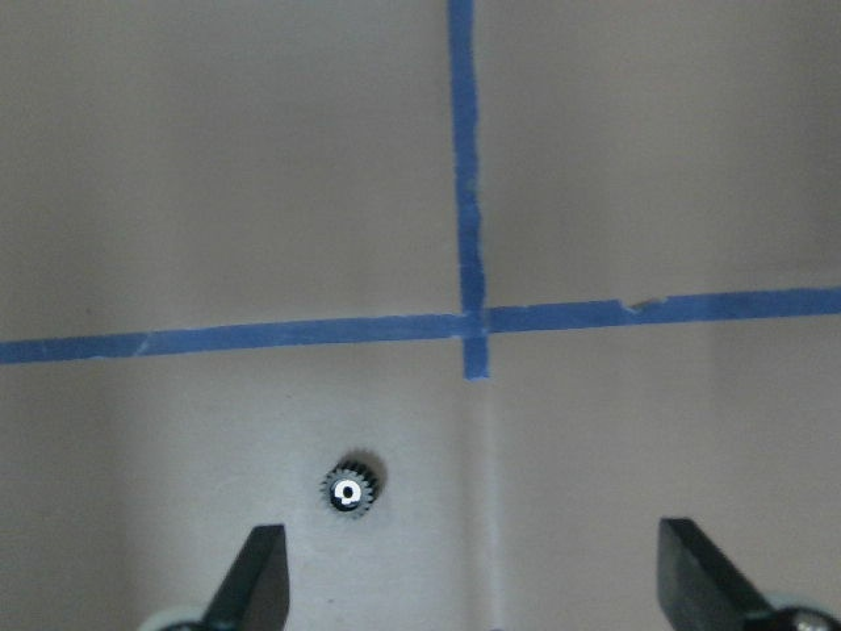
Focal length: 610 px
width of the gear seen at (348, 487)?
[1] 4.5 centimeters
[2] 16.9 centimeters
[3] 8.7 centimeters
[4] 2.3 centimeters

[4]

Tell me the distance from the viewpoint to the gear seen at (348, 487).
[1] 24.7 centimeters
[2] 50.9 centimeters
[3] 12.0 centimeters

[1]

